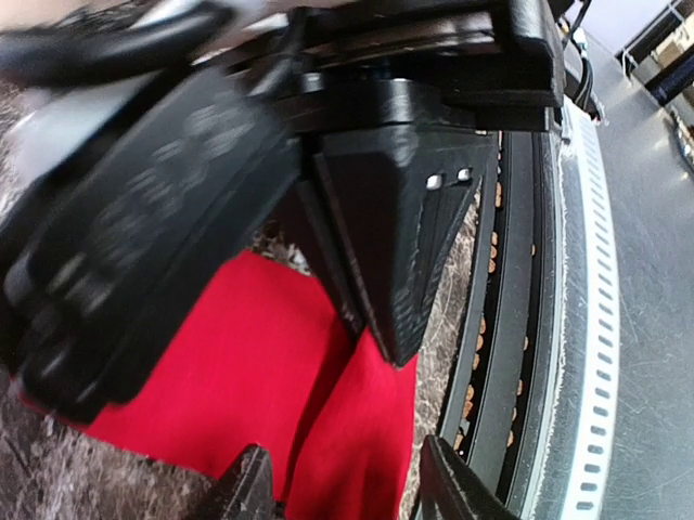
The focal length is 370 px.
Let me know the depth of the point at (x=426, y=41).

approximately 6.0 cm

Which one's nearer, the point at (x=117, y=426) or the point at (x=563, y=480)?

the point at (x=117, y=426)

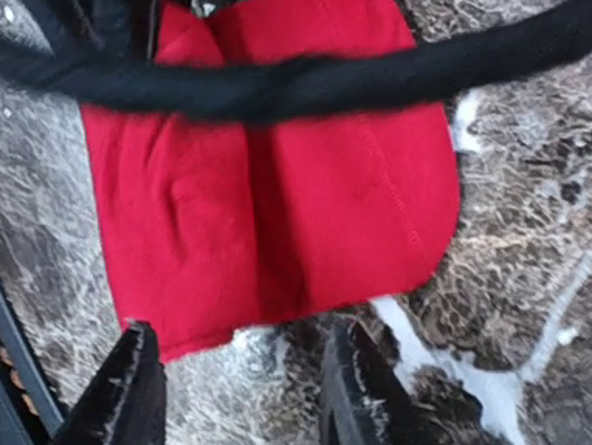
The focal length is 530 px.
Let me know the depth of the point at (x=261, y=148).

approximately 12.5 cm

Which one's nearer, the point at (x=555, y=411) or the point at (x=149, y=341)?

the point at (x=149, y=341)

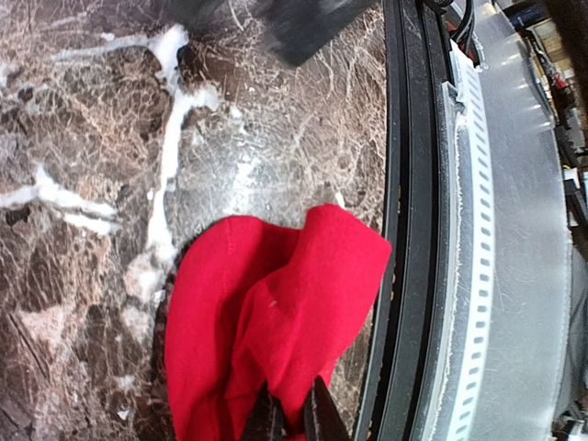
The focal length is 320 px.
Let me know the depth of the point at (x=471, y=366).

approximately 17.1 cm

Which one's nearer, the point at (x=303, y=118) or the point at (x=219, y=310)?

the point at (x=219, y=310)

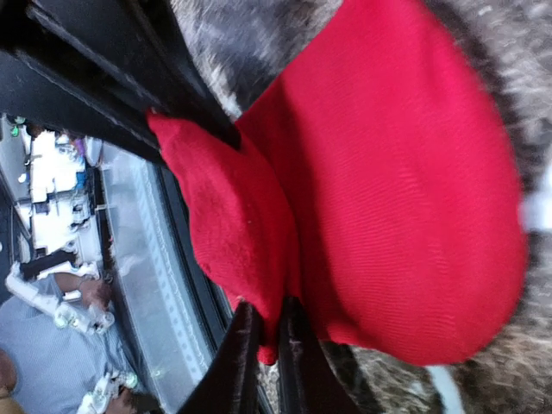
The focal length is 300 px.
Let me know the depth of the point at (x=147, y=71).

approximately 6.0 cm

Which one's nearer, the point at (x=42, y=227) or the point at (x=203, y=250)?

the point at (x=203, y=250)

